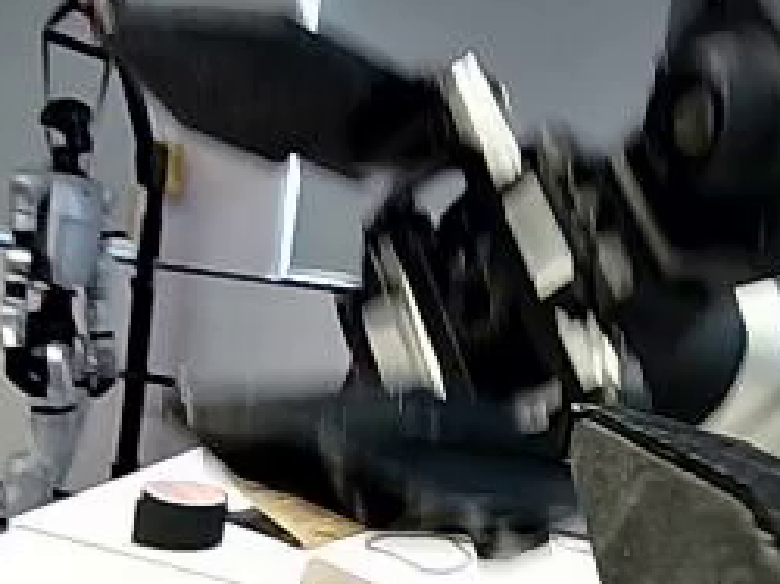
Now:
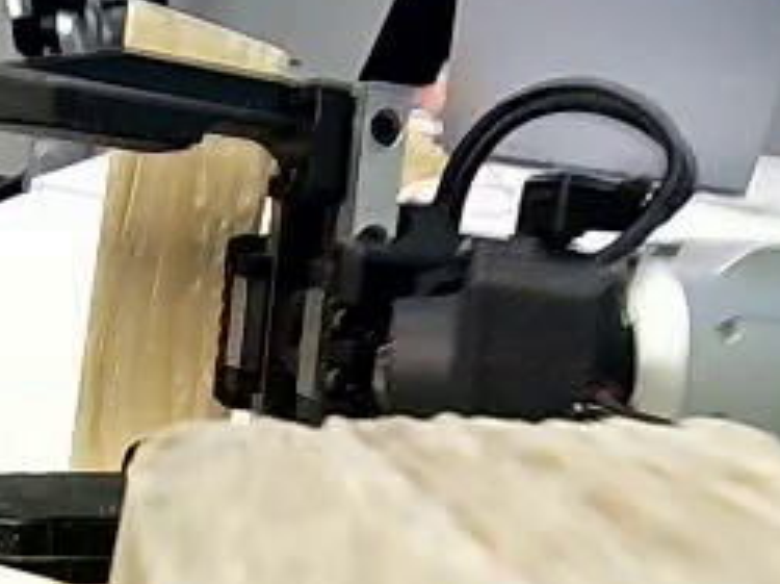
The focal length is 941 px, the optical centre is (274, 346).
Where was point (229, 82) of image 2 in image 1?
moved
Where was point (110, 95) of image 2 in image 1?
moved
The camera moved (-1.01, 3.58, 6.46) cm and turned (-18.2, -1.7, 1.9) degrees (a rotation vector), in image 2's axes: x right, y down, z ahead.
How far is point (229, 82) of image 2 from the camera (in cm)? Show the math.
In image 1: it moved, so can't triangulate
Estimated depth ≈ 18.7 cm
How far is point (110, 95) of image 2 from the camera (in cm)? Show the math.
In image 1: it moved, so can't triangulate
Estimated depth ≈ 18.0 cm
